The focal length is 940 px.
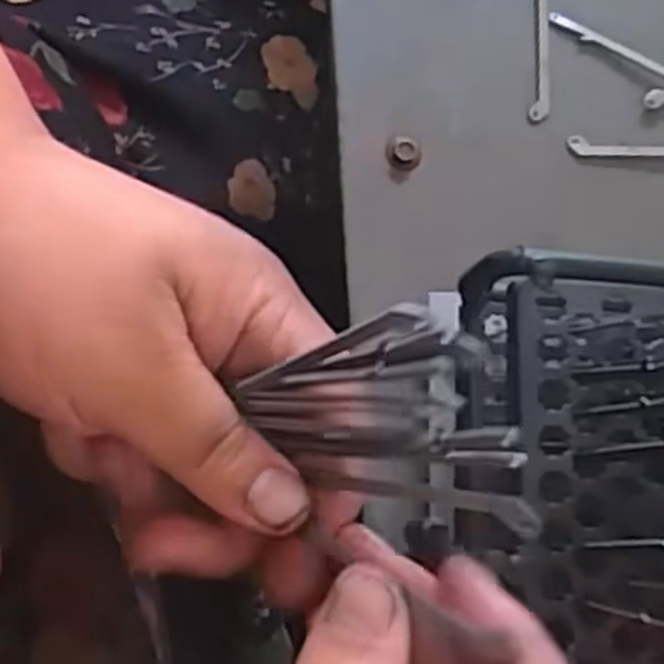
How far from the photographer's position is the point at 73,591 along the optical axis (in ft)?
0.902

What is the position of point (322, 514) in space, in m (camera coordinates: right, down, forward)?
(-0.004, 0.042, 0.225)

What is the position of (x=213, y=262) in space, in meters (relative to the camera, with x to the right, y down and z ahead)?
(-0.028, -0.016, 0.212)

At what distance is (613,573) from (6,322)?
164 millimetres

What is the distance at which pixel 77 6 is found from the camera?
0.410 meters

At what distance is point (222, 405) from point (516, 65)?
218mm

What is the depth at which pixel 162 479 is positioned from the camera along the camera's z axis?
0.778 feet

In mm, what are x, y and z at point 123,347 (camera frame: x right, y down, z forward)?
(-46, 3, 202)

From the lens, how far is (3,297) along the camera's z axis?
0.203 meters

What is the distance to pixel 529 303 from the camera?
0.881ft

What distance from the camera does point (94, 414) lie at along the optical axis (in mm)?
206

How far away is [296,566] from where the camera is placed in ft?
0.749

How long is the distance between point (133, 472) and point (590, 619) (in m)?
0.121

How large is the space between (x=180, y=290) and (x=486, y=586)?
0.288 feet

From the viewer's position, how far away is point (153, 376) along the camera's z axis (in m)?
0.205

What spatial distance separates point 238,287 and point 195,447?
38 mm

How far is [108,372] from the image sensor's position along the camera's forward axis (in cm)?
20.3
